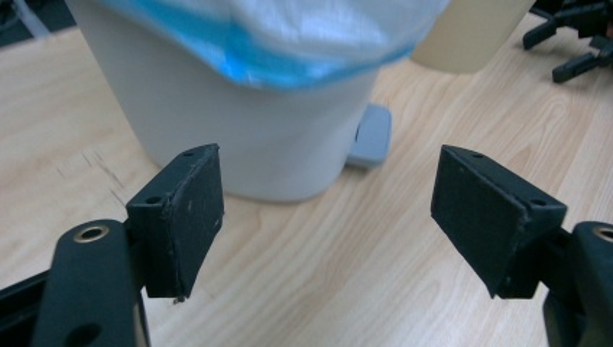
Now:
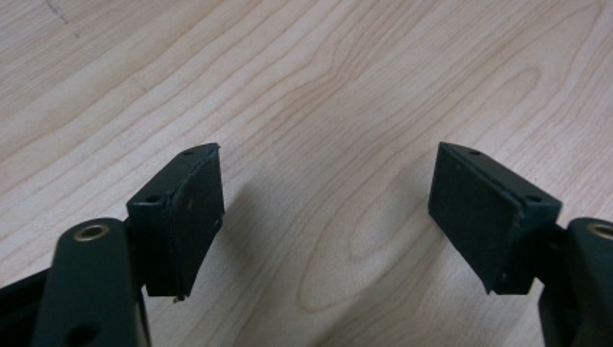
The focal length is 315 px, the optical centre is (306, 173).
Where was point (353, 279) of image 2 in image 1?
out of view
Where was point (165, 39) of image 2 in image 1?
[222, 258]
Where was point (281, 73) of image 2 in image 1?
[295, 285]
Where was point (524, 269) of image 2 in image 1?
on the gripper
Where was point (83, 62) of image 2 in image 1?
hidden
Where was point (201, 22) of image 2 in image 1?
[244, 246]
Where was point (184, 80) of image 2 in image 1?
[236, 289]
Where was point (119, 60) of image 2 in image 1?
hidden
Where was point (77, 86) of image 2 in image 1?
hidden
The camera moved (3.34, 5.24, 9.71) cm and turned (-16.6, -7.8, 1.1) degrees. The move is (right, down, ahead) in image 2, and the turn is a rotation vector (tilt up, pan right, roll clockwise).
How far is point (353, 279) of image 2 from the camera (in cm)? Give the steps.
Same point in image 1: out of view, so can't triangulate
Depth ≈ 9.8 cm
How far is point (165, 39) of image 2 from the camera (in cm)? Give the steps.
Same point in image 1: (222, 258)
Lens distortion: small
Corrected for the turn = (222, 258) rotated by (16.6, 7.8, -1.1) degrees = (270, 165)
Disparity in y = 165 - 39 = 126 px
Pixels from centre = 165 - 173 = -8 px
Depth = (focal length · move down - pixels from centre · move ahead) / disparity = (315 · 5.24 - (-8) · 9.71) / 126 = (1650.6 - (-77.68)) / 126 = 1728.28 / 126 = 13.7 cm
